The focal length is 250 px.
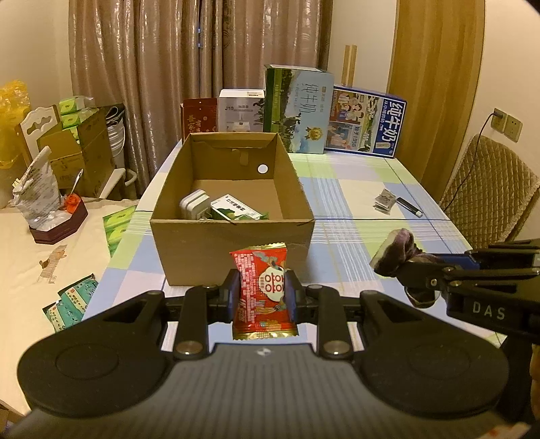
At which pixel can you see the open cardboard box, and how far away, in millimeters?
[233, 243], 326 millimeters

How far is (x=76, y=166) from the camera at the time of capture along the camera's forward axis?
0.943m

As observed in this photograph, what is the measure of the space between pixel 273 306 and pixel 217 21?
1658mm

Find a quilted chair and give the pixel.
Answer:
[489, 192]

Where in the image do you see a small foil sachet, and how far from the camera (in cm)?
(384,201), 57.1 cm

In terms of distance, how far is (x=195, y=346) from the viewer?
0.198 feet

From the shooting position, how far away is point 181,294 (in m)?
0.361

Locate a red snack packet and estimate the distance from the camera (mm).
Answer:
(262, 287), 149 mm

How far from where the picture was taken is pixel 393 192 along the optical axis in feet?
2.140

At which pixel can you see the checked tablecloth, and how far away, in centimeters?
[354, 243], 48.4 centimeters

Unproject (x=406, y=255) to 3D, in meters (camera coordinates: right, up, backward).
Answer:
(0.108, -0.031, -0.168)

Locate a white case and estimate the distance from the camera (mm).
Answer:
[193, 204], 447 mm

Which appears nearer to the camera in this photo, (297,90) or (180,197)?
(180,197)

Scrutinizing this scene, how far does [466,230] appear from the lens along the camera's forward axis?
2.750ft

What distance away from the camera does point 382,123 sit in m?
0.766

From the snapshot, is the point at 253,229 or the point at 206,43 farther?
the point at 206,43

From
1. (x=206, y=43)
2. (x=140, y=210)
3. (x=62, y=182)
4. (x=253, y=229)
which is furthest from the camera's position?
(x=206, y=43)

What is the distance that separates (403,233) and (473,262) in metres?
0.063

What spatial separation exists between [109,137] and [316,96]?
1.281 meters

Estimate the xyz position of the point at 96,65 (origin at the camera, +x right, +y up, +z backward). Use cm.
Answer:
(-122.8, 108.8, -129.4)

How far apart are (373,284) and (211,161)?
1.511ft

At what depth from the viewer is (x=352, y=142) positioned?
82.0 centimetres

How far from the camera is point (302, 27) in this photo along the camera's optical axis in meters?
1.291
